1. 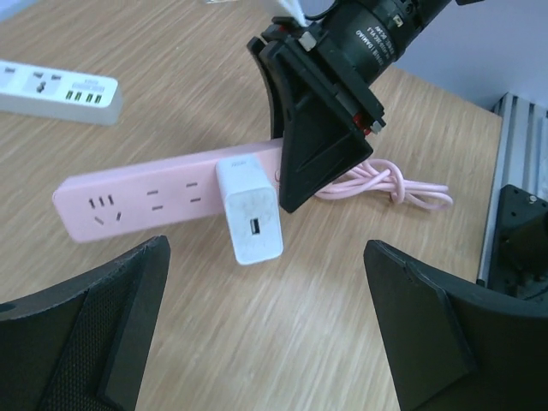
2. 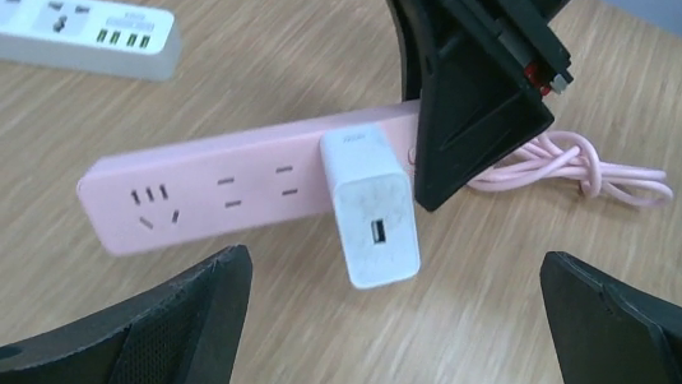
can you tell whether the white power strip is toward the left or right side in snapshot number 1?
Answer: Left
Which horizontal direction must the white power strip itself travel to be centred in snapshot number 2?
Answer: Right
